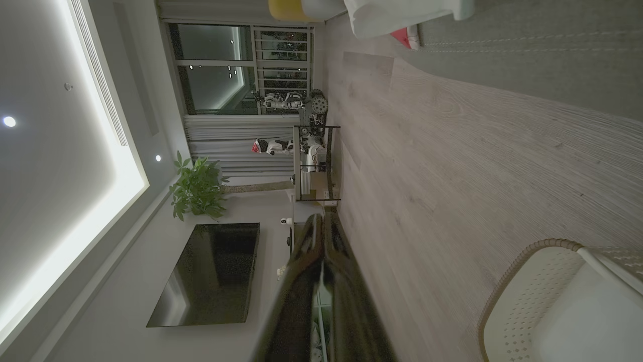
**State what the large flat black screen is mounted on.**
The large black screen is on the pale wall.

**How far into the scene is pixel column 247, row 154, counting from the camera? No need to be exact.**
13 feet

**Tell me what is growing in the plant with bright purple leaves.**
The plant's leaves are green, not purple.

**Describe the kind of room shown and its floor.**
It is an indoor living space with a wood-look plank floor.

**Which of these two is further from the camera: the dark screen at column 211, row 274, the plant at column 198, row 189?**
The plant

**From where this photo was taken, how far away is pixel column 298, row 64? No need to be exact.**
12 feet

